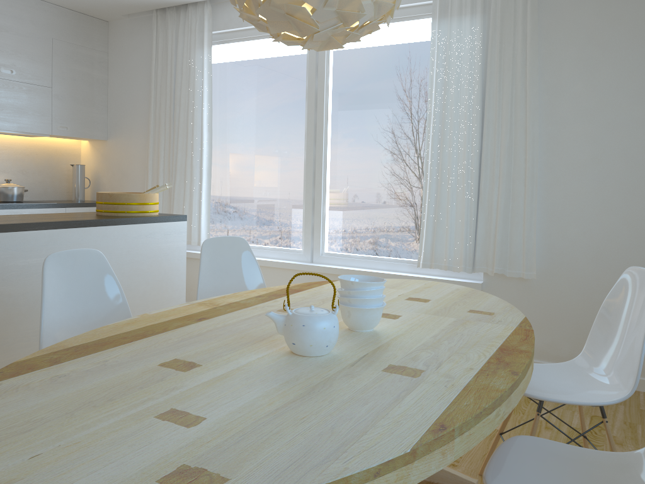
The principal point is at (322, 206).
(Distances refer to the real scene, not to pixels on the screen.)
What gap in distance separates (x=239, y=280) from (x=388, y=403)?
175 cm

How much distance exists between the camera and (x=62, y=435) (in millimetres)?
963

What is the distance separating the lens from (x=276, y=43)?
15.1ft

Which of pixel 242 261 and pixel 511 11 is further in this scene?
pixel 511 11

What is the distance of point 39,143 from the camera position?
528 cm

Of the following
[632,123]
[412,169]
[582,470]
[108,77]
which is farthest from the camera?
[108,77]

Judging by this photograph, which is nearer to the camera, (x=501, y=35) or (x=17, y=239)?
(x=17, y=239)

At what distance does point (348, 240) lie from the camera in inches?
170

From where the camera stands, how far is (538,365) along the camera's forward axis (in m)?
2.23

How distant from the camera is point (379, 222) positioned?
4195 millimetres

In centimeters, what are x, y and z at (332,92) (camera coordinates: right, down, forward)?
(8, -90, 437)

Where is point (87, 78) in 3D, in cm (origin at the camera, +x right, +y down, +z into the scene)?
(-222, -121, 526)

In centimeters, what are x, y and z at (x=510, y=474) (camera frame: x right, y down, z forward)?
(47, 67, 138)

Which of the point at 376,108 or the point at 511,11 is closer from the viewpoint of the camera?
the point at 511,11

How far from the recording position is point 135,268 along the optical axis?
3281mm

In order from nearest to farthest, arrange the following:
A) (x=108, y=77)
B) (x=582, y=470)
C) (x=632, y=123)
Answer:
(x=582, y=470) → (x=632, y=123) → (x=108, y=77)

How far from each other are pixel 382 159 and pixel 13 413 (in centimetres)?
337

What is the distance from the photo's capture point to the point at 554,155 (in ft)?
11.5

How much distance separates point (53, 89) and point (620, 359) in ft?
15.8

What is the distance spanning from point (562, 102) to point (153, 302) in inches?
111

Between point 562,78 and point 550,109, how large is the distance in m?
0.20

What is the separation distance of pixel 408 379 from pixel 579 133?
106 inches

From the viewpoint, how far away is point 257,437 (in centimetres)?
98
